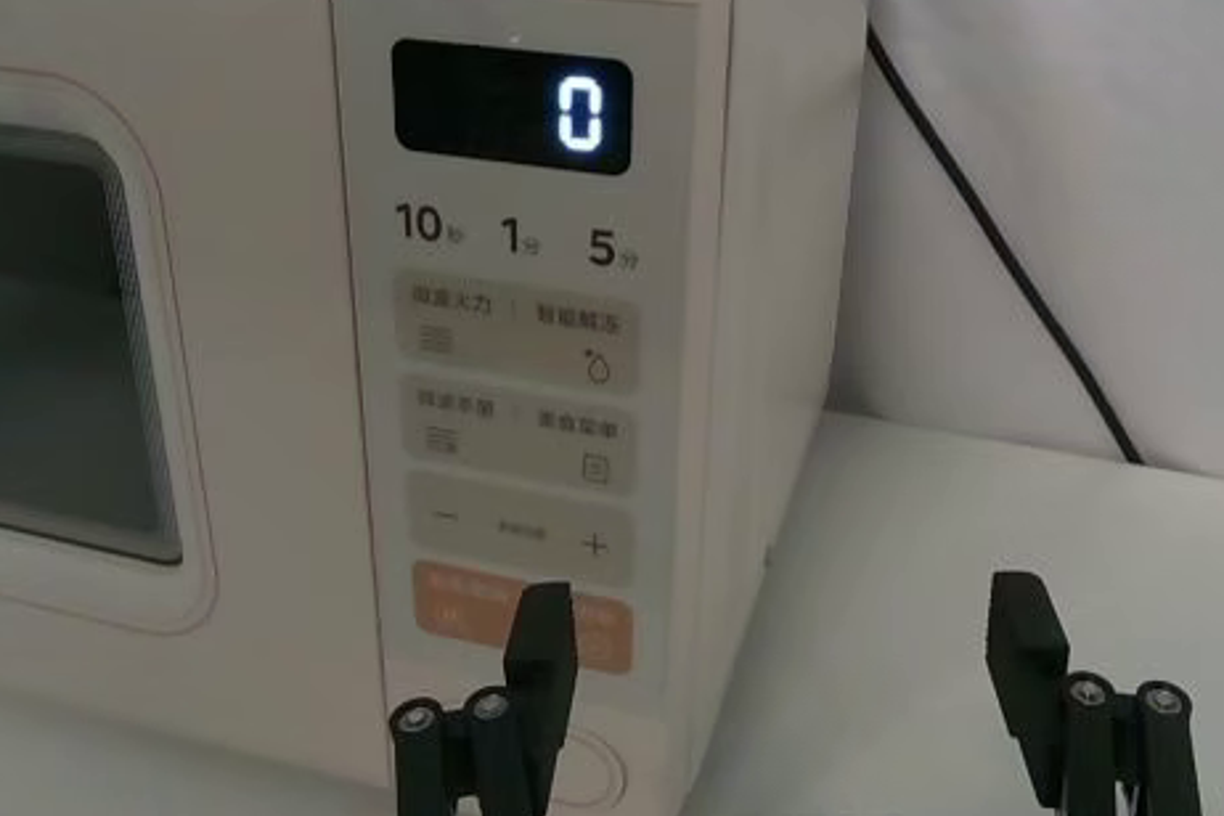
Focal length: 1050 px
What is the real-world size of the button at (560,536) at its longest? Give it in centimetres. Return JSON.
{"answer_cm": 5.8}
